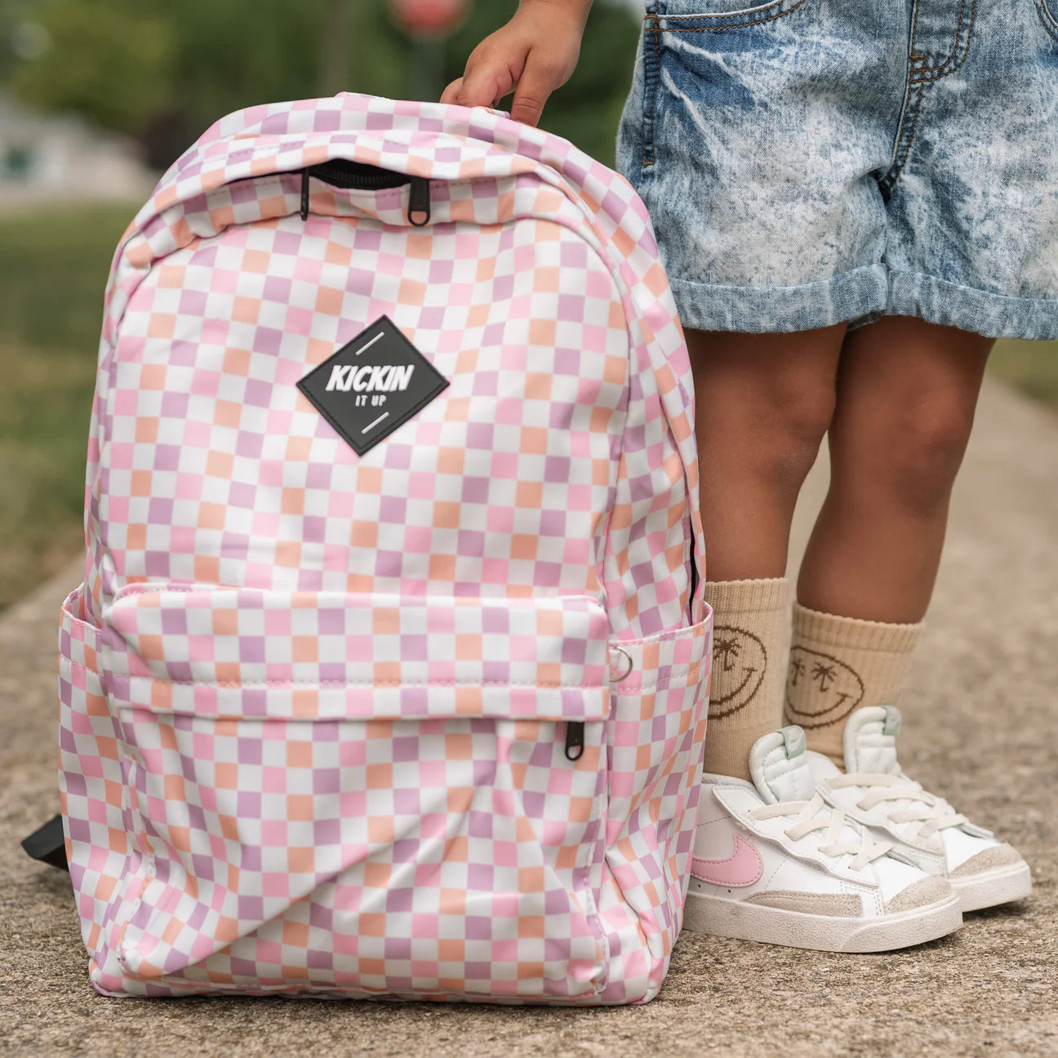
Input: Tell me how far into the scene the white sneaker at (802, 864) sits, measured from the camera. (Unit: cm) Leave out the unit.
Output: 95.9
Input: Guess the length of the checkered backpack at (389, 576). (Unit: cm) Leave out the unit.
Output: 39.7
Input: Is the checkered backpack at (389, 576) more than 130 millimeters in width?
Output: yes
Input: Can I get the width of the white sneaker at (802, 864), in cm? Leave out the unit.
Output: 7.4
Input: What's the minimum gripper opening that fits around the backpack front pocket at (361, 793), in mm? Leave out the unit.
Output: 213
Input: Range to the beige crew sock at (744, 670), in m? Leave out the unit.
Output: 0.993
